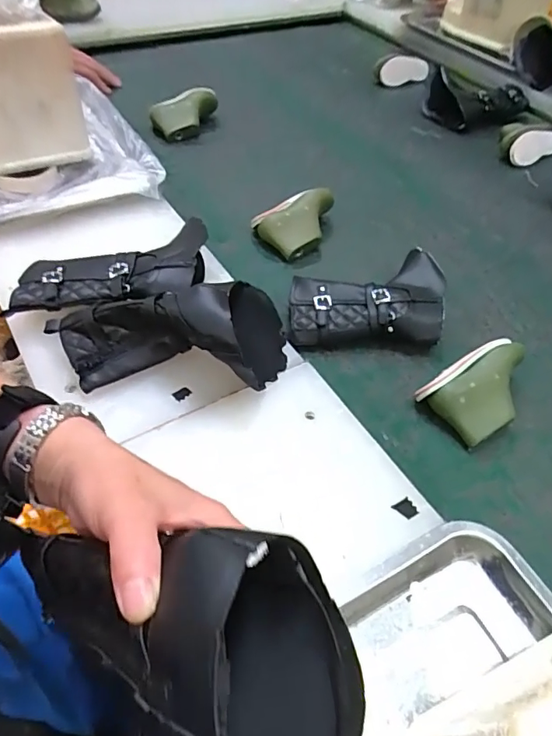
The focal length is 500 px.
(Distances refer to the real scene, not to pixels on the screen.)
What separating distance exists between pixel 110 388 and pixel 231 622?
0.309 m

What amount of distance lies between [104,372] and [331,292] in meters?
0.283

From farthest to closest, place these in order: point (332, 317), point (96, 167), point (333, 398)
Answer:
point (96, 167)
point (332, 317)
point (333, 398)

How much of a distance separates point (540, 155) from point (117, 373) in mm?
900

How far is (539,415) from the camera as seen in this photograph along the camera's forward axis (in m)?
0.560

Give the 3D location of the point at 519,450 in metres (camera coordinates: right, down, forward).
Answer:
(0.257, 0.087, 0.525)

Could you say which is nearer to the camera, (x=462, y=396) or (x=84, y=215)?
(x=462, y=396)

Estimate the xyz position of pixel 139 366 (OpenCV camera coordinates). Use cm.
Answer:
(-13.1, -0.1, 47.8)

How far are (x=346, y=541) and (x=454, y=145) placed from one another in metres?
0.865

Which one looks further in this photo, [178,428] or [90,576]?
[178,428]

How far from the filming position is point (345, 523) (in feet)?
1.346

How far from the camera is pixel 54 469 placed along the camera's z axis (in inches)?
10.38

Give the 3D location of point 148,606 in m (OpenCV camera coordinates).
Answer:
(-0.049, 0.091, 0.190)

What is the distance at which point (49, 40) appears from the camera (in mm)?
576

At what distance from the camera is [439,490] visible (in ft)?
1.613

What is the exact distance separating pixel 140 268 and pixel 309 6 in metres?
1.112

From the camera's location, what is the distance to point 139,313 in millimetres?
461

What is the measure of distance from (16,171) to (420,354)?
561mm

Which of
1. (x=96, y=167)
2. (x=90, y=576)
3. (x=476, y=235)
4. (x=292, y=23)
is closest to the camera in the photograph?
(x=90, y=576)

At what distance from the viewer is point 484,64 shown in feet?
3.900

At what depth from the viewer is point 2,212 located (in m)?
0.589

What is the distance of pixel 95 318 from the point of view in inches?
18.41
